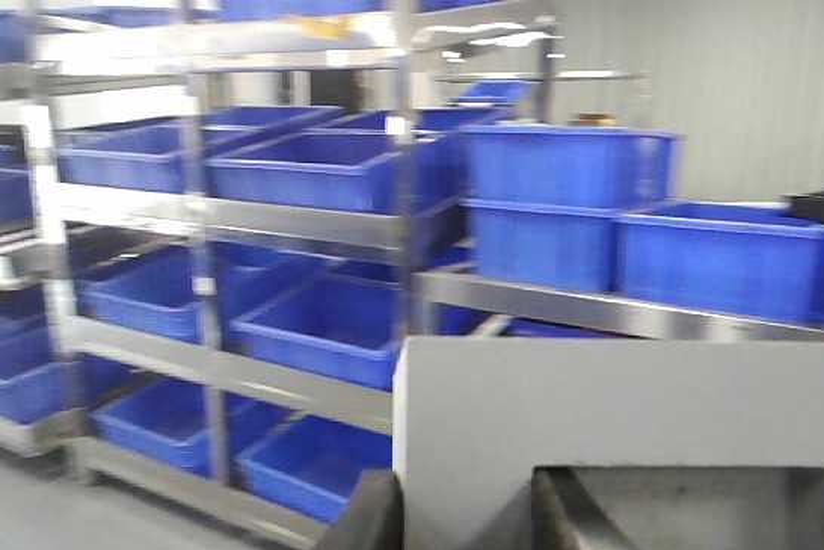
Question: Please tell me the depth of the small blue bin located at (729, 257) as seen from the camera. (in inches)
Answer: 51.9 in.

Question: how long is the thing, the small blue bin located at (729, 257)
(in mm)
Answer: 356 mm.

